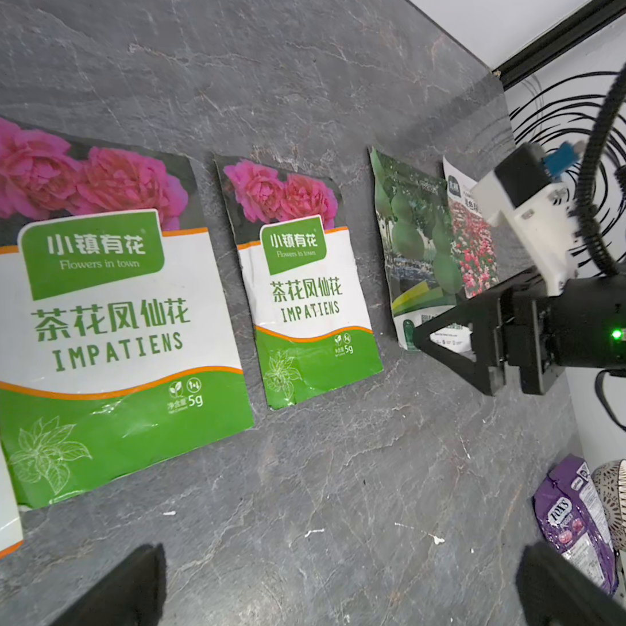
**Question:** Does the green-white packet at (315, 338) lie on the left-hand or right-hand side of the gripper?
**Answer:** Left.

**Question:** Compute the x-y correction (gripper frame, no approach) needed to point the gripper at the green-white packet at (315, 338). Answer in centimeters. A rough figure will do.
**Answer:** Left: 2 cm, down: 3 cm.

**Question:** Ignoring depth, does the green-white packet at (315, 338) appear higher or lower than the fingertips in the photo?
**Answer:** Higher.

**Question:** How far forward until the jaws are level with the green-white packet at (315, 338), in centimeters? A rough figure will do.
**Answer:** 17 cm.

